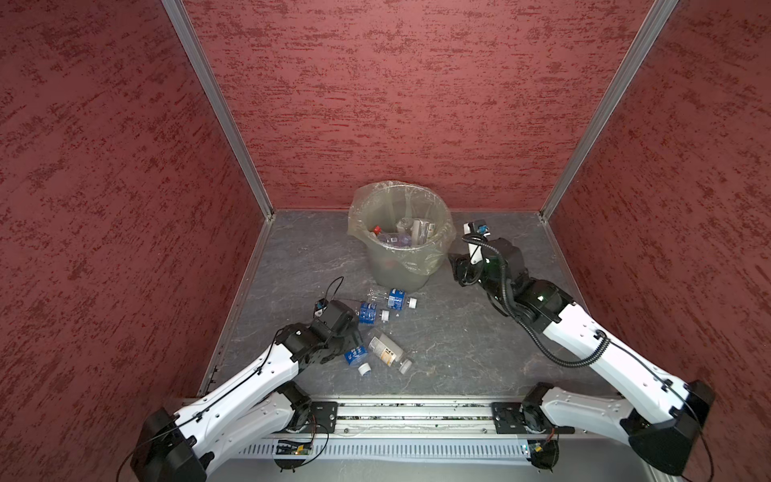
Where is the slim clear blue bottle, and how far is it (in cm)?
(404, 239), 95.8 cm
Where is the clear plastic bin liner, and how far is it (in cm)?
(379, 203), 93.9 cm
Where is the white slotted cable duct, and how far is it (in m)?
(279, 449), 0.744 m
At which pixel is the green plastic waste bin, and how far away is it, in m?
(387, 219), 1.004 m
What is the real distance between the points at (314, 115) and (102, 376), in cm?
82.2
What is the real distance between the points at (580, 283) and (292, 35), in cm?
121.5
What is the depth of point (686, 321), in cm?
67.2
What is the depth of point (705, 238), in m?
0.63
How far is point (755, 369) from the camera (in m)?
0.55
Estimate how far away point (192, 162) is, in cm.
81.6
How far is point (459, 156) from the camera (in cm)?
105.6
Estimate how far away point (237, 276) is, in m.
1.05
